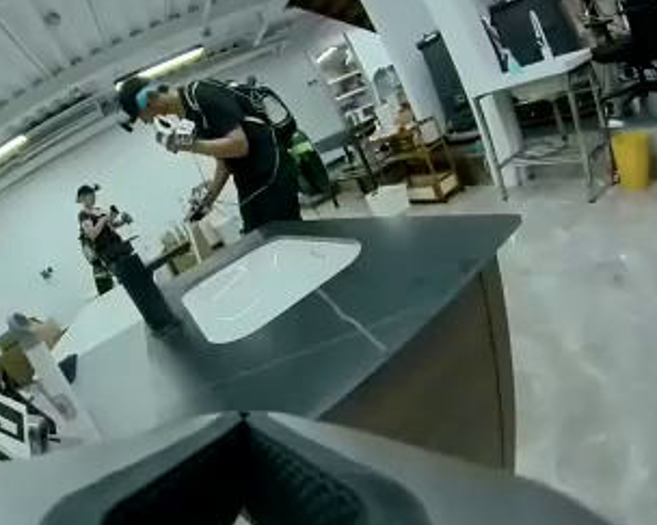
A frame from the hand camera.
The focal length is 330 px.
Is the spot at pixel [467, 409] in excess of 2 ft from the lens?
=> No
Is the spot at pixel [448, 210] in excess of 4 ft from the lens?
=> Yes
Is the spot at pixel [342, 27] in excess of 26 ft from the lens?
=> No
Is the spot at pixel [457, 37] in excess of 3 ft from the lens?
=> Yes
